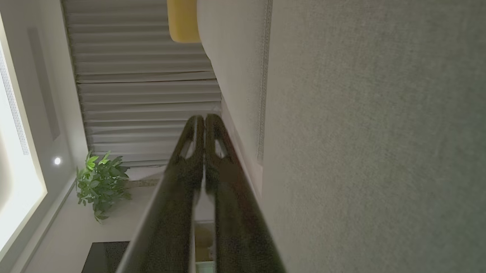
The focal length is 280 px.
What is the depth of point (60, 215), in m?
3.401
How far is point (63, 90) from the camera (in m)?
3.898
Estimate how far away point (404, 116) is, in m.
0.140
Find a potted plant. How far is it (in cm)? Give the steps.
Location: (101, 180)
Edge pixels: (77, 190), (125, 184)
Apparent size = sqrt((125 - 77)^2 + (190 - 184)^2) = 48 px
Physical size ≈ 59.3 cm
Distance = focal length * physical size / apparent size = 280 * 59.3 / 48 = 345.9 cm
